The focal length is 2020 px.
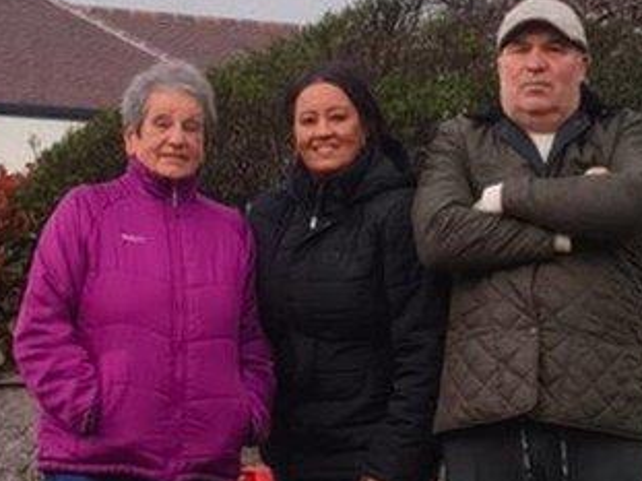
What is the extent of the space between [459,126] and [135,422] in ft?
3.39

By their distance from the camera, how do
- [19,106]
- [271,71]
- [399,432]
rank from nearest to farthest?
1. [399,432]
2. [271,71]
3. [19,106]

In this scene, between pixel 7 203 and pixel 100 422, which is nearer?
pixel 100 422

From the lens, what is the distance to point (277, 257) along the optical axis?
4841 millimetres

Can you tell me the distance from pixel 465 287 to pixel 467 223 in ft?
0.57

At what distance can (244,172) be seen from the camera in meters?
8.17

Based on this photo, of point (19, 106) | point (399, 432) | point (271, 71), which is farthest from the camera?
point (19, 106)

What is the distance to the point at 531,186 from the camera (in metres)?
4.45

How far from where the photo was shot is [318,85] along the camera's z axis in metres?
4.81

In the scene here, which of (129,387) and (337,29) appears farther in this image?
(337,29)

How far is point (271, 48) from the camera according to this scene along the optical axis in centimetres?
841

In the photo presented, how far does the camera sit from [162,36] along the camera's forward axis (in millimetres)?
38532

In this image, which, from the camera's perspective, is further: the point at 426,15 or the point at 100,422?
the point at 426,15

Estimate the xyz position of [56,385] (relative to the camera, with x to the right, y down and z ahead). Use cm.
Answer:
(-60, 33, 460)

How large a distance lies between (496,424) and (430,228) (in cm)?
47

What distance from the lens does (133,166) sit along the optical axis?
4.87 metres

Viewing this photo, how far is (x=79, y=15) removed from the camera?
120 feet

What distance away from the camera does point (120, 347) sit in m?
4.65

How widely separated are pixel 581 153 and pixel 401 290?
52cm

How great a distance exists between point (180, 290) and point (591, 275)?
3.13 feet

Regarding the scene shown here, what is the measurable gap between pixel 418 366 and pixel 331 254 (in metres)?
0.35

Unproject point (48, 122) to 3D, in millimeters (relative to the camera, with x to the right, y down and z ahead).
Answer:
(-4565, -1962, 34171)

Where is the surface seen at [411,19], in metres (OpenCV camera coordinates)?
(0.37, -0.89, 8.18)
